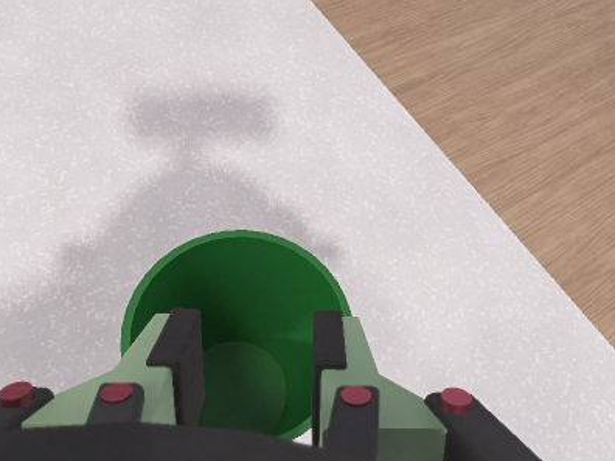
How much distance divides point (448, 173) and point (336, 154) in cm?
7.3

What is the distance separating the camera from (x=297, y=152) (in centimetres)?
34.7

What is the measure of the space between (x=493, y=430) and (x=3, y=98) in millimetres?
348

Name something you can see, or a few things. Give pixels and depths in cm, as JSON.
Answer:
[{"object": "cup", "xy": [244, 325], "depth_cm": 26.5}]

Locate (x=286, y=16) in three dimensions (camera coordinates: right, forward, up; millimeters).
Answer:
(-15, 407, 157)

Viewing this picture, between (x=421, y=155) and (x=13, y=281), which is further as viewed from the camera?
(x=421, y=155)

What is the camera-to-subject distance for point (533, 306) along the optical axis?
1.039 ft

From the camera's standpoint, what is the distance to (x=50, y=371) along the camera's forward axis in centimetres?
26.4

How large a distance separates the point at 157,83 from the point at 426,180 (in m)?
0.183

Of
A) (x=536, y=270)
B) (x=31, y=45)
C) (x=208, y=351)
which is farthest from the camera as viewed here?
(x=31, y=45)

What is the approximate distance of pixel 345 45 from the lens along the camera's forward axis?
400 mm

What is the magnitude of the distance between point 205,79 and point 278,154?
74mm

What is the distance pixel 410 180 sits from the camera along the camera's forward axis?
0.349 m

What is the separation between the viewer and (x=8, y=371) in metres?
0.262

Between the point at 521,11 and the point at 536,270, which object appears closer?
the point at 536,270

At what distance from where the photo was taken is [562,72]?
159.7 cm

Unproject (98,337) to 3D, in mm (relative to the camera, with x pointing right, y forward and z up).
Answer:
(-102, 275, -52)

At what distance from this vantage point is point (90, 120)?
33.7cm
